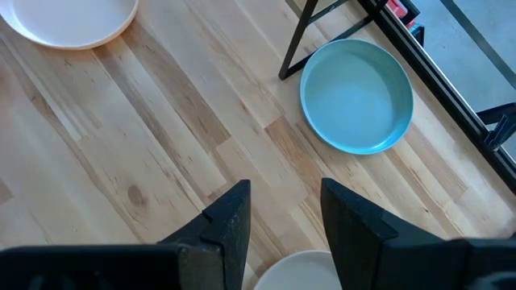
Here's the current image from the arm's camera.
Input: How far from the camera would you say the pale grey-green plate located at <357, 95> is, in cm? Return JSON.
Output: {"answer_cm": 42.2}
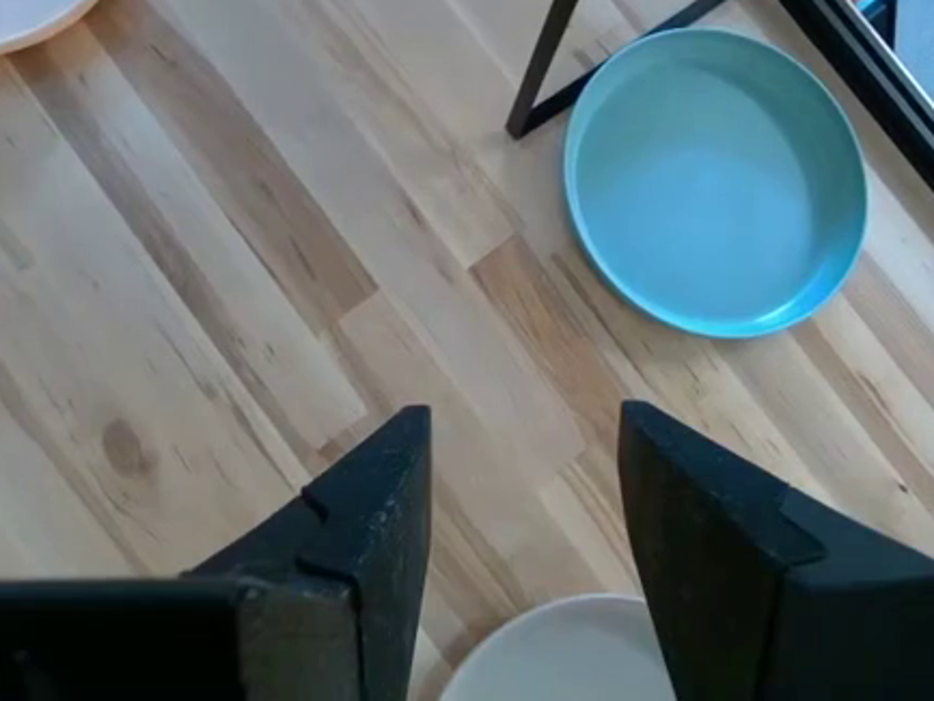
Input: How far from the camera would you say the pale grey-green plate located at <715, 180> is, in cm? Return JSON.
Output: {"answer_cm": 42.1}
